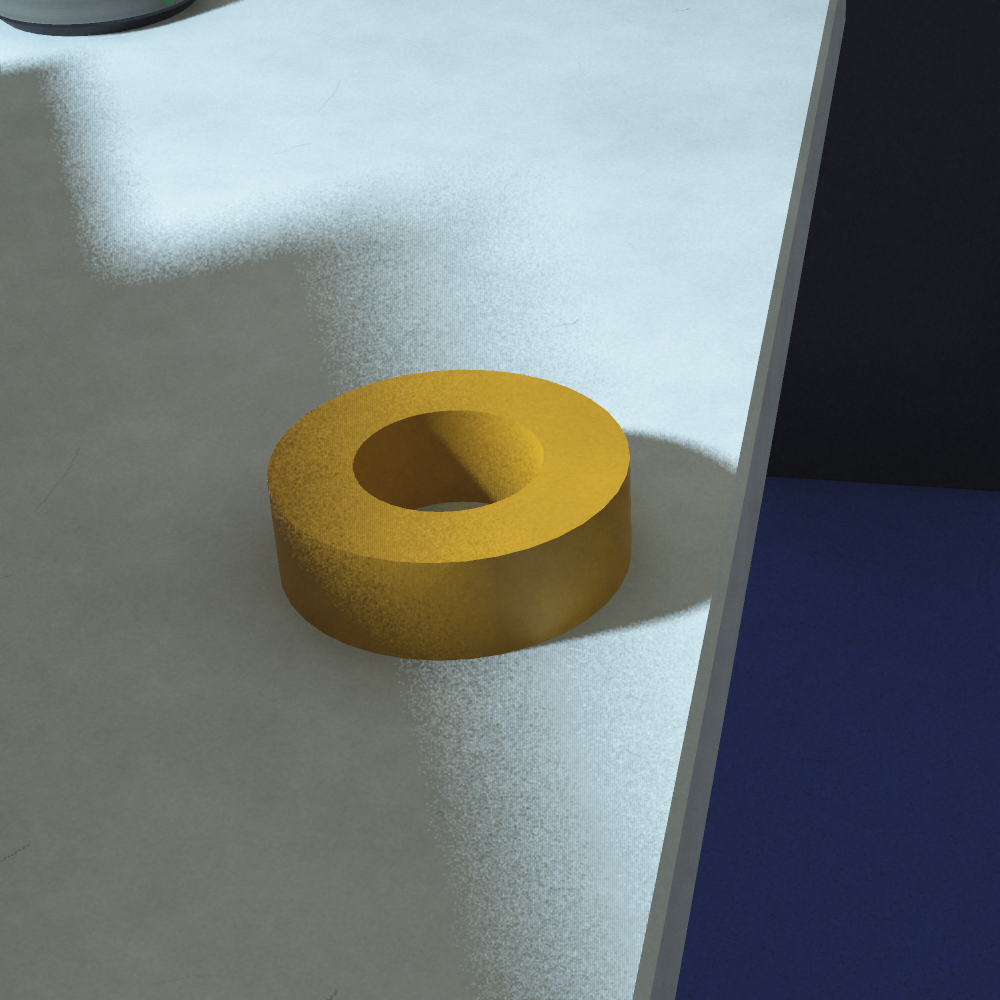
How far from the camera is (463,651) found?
0.322m

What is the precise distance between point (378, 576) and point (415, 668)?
0.017 metres

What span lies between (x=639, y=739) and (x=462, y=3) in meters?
0.332

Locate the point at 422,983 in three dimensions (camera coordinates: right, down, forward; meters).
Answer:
(-0.010, 0.063, 0.265)

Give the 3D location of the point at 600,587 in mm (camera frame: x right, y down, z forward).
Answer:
(16, 14, 330)

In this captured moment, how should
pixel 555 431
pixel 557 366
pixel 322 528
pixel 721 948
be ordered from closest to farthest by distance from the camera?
1. pixel 322 528
2. pixel 555 431
3. pixel 557 366
4. pixel 721 948

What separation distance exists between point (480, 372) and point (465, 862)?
10.7 cm

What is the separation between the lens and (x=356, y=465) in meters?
0.341

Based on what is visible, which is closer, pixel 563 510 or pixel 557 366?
pixel 563 510

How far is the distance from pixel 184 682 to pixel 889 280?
4.609ft

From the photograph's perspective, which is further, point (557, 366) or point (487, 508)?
point (557, 366)

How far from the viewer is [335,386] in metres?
0.399

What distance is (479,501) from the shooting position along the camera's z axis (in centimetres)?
36.1

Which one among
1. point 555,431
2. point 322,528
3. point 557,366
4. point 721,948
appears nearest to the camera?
point 322,528

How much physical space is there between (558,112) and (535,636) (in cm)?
22.2

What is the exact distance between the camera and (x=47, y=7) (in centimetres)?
56.7

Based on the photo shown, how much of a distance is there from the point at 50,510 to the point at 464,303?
10.4 cm

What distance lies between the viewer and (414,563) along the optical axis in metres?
0.313

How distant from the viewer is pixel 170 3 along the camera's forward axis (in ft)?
1.892

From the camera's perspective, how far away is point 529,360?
0.403 meters

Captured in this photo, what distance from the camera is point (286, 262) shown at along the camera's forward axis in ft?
1.463

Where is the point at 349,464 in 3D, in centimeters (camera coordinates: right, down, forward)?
(-2.5, -0.6, 33.8)
